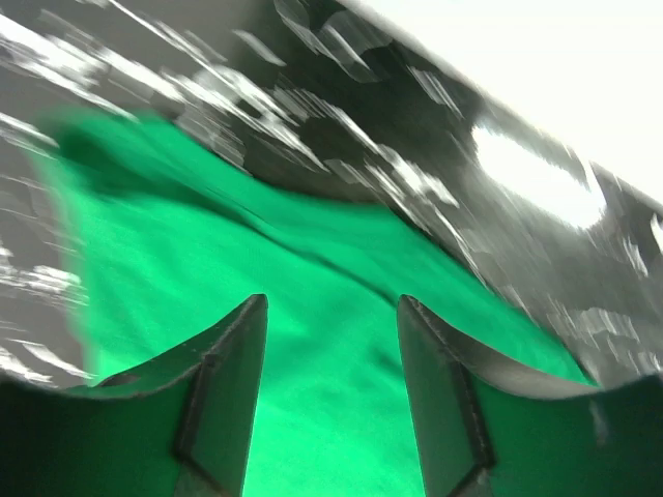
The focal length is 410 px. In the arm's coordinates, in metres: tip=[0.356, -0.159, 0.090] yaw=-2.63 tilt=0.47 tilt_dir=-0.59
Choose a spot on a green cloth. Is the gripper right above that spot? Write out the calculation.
Green cloth: at (184, 235)
Going straight down, the gripper lands at: (365, 223)
Error right in the image ≈ -0.107 m
Error up in the image ≈ -0.013 m
Image right, in the arm's axes = (cos(yaw), sin(yaw)) = (cos(-2.63), sin(-2.63)) = (-0.872, -0.490)
Image up, in the arm's axes = (-sin(yaw), cos(yaw)) = (0.490, -0.872)
Move = error right × image right + error up × image up = -0.107 × (-0.872, -0.490) + (-0.013) × (0.490, -0.872) = (0.087, 0.064) m
New position = tip + move = (0.356, -0.159) + (0.087, 0.064) = (0.443, -0.095) m
Distance to move = √(0.087² + 0.064²) = 0.108 m
Lined up (within 0.02 m)? 0.108 ≥ 0.02, so no
